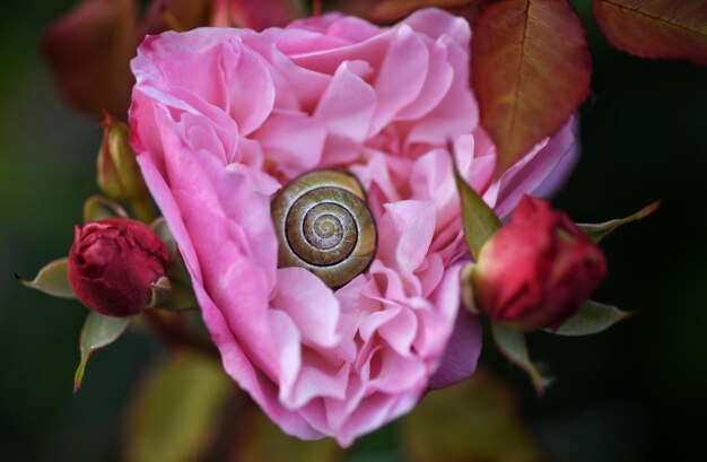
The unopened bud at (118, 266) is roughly 1.7cm across.
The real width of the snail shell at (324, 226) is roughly 1.7cm.
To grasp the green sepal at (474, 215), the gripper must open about 0.5cm.
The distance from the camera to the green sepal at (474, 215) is 22.4cm.
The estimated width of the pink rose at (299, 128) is 7.0cm.
